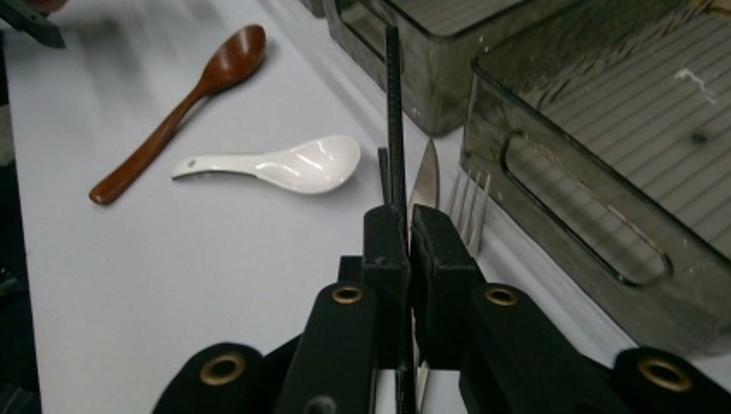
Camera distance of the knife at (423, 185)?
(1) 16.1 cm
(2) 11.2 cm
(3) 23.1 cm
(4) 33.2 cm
(3)
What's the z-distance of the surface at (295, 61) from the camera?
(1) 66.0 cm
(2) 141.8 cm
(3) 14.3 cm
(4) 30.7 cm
(4)
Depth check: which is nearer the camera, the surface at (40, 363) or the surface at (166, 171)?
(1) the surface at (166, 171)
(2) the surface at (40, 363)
(2)
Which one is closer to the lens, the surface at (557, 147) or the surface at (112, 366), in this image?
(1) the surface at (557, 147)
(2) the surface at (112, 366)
(1)
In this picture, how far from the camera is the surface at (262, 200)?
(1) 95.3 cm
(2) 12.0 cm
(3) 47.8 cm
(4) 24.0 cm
(4)
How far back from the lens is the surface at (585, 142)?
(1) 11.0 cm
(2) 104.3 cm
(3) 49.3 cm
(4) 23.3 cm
(4)
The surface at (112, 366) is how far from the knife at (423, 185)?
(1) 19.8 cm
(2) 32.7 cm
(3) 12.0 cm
(1)
